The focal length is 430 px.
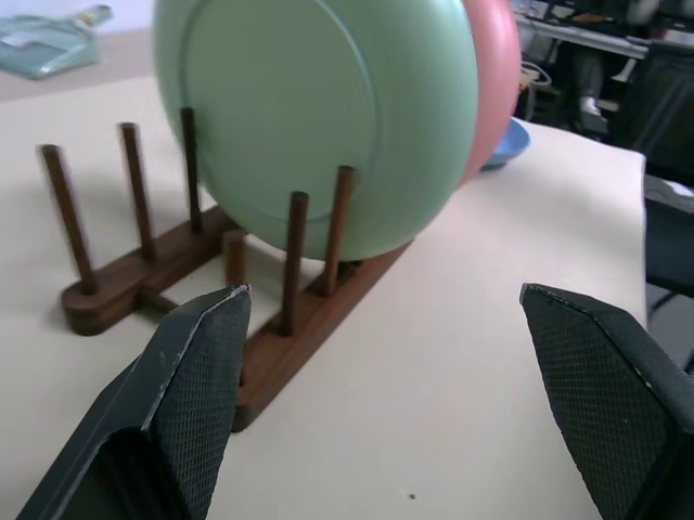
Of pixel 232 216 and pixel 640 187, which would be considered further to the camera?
pixel 640 187

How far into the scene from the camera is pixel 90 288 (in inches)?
8.79

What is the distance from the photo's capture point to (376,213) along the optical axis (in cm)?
21.8

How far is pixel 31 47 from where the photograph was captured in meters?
0.538

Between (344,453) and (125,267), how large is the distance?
0.161m

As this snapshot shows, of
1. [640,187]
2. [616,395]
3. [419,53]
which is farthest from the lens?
[640,187]

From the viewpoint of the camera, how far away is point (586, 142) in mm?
629

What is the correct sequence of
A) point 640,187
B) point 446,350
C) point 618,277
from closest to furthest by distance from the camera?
point 446,350 → point 618,277 → point 640,187

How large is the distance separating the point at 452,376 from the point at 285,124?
159mm

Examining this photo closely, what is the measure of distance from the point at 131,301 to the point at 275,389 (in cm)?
9.9

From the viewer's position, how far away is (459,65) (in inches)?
6.99

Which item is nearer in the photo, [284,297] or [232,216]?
[284,297]

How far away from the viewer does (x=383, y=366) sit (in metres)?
0.231

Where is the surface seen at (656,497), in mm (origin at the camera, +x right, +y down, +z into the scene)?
(44, 34, 60)

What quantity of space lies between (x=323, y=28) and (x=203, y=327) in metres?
0.152

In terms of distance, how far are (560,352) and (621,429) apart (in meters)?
0.021

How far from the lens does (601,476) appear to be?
0.235ft

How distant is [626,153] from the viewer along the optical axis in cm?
62.0

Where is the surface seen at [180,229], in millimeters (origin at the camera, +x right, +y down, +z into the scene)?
(-108, -21, 281)

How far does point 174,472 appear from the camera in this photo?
62 millimetres

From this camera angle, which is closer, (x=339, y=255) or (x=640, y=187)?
(x=339, y=255)

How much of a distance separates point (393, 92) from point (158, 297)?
162 millimetres

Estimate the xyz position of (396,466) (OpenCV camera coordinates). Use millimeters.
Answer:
(22, 90, 187)
